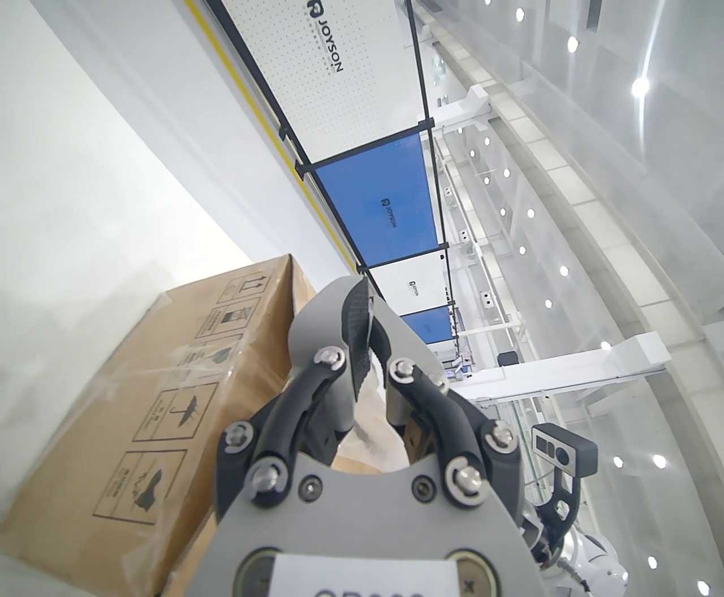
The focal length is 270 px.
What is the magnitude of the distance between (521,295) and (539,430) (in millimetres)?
8272

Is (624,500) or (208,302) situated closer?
(208,302)

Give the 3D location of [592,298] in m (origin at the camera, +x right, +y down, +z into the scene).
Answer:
(5.396, -0.016, 6.335)

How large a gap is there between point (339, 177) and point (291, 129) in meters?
0.55

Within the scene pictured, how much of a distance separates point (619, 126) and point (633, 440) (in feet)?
20.39

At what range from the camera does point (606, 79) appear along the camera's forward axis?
4.63m

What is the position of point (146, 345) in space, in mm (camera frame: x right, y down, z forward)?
(-188, 39, 220)

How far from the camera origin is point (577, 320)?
6.28m

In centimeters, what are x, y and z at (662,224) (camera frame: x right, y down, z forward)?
(541.5, -138.4, 454.4)

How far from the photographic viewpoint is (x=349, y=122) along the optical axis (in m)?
2.05

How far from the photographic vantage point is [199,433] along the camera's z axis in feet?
0.45

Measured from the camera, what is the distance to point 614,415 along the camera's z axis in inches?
221.62

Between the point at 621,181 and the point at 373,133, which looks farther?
the point at 621,181

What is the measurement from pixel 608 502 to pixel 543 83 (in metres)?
9.81

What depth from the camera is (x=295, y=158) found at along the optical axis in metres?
2.33

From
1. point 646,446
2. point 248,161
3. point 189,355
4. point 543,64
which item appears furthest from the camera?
point 543,64

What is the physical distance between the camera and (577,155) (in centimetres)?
609.0

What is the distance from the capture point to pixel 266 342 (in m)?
0.20

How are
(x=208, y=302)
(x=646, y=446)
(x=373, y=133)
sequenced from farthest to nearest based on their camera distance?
(x=646, y=446) → (x=373, y=133) → (x=208, y=302)

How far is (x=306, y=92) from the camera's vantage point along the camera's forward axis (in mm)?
1860

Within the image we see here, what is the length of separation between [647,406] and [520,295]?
12.001 feet

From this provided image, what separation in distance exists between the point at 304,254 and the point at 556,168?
7.38 m

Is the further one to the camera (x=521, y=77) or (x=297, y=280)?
(x=521, y=77)
